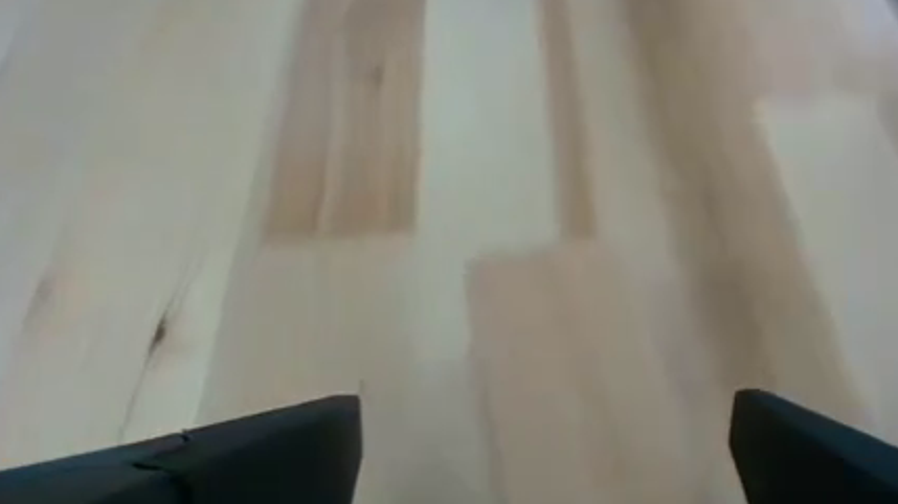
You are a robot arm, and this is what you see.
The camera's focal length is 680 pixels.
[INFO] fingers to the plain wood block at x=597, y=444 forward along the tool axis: 0.013 metres.
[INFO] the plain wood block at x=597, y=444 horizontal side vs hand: Right.
